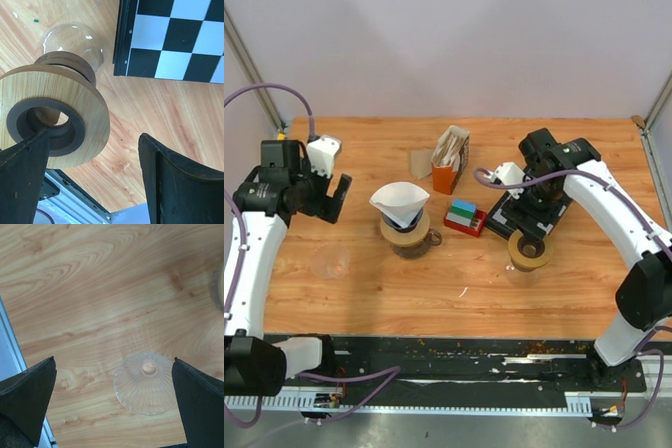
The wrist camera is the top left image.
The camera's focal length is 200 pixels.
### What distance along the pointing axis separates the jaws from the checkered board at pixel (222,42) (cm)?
Approx. 11.9 centimeters.

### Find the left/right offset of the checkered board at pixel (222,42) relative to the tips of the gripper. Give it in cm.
Right: 14.1 centimeters.

